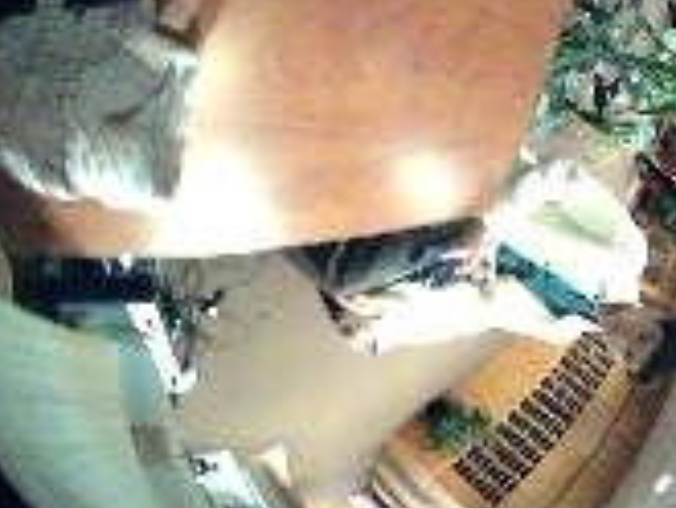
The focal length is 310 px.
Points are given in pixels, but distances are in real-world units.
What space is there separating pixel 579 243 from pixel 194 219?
0.804 m

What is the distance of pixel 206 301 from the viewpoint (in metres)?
0.977

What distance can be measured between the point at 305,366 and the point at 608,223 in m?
1.872

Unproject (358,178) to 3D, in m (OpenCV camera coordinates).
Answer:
(0.018, -0.072, 0.300)

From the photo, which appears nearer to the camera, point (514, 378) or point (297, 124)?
point (297, 124)

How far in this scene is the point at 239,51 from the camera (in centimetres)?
18.4

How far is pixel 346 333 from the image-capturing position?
2.911ft

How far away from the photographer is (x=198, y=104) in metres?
0.200

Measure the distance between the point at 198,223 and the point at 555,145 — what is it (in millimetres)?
2814

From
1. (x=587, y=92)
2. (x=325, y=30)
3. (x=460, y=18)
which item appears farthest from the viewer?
(x=587, y=92)

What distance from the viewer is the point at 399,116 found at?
0.269 meters

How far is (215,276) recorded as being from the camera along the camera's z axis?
1.312 m

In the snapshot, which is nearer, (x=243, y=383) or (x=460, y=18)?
(x=460, y=18)

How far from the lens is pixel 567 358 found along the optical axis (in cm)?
422.7

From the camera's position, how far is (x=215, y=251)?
289 millimetres

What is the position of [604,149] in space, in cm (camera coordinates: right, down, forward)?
(248.9, -81.6, 207.3)

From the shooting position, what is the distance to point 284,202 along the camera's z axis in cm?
28.4

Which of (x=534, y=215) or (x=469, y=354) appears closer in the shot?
(x=534, y=215)

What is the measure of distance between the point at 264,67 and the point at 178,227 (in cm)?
14.5

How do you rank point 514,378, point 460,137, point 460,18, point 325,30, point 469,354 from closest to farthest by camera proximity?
point 325,30 → point 460,18 → point 460,137 → point 469,354 → point 514,378

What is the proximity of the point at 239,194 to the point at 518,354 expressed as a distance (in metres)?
5.265

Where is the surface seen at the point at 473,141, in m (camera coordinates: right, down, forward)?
(0.163, -0.132, 0.334)

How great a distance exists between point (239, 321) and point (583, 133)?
2998mm
